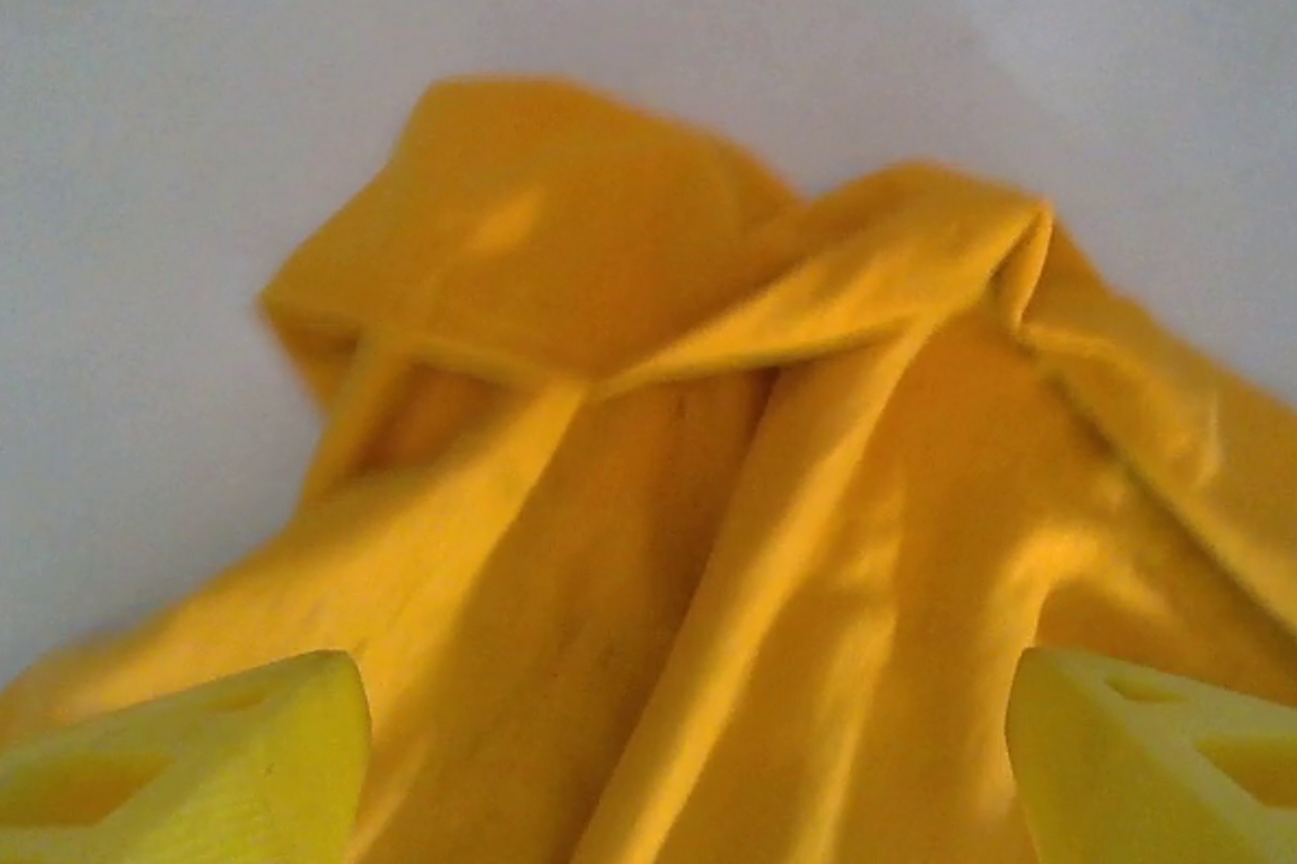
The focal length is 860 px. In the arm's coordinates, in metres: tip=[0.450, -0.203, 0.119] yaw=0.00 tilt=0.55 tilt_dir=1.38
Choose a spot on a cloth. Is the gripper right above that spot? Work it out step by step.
Cloth: pixel (707, 491)
Where the gripper would land: (638, 582)
Offset right in the image ~ 0.015 m
Offset up in the image ~ 0.019 m
Image right, in the arm's axes = (cos(yaw), sin(yaw)) = (cos(0.00), sin(0.00)) = (1.000, 0.000)
Image up, in the arm's axes = (-sin(yaw), cos(yaw)) = (0.000, 1.000)
Move = offset right * image right + offset up * image up = 0.015 * (1.000, 0.000) + 0.019 * (0.000, 1.000) = (0.015, 0.019) m
Target = tip + move = (0.450, -0.203) + (0.015, 0.019) = (0.465, -0.184) m
Length of the move = sqrt(0.015**2 + 0.019**2) = 0.024 m
Lined up (within 0.02 m)? 0.024 >= 0.02, so no
